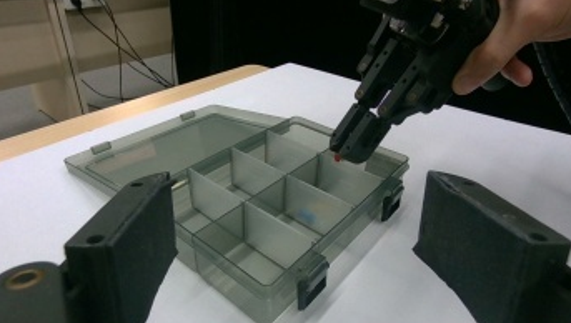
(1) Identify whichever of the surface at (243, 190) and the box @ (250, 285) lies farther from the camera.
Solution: the surface at (243, 190)
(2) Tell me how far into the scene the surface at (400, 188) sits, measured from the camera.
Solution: 12.1 in
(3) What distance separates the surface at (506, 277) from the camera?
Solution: 2.8 in
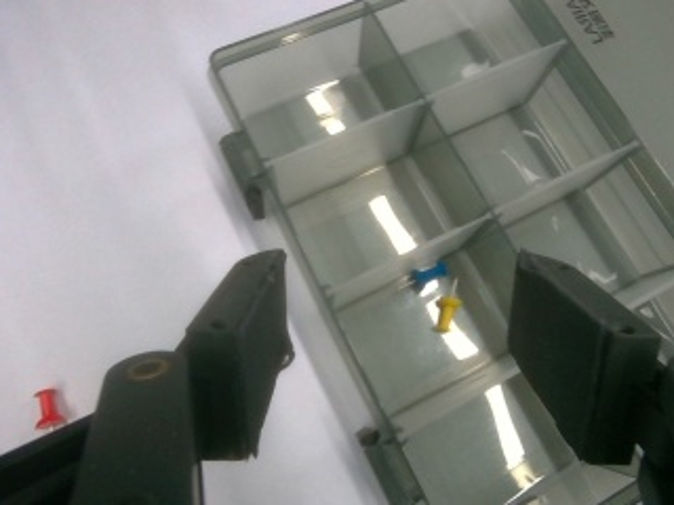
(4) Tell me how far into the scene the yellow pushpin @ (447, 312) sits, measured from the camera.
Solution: 7.0 in
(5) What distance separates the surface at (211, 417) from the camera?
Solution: 2.7 in
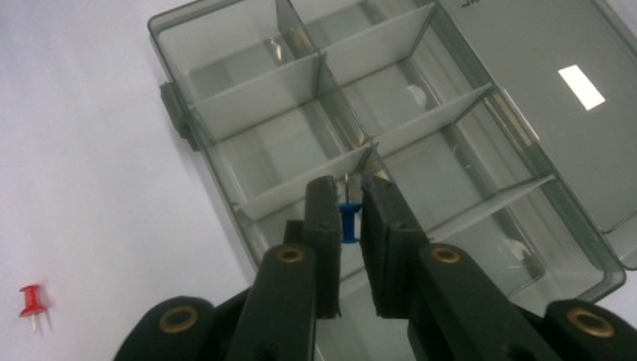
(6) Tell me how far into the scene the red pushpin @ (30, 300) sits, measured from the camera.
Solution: 6.0 in
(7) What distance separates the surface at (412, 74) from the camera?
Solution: 7.5 in
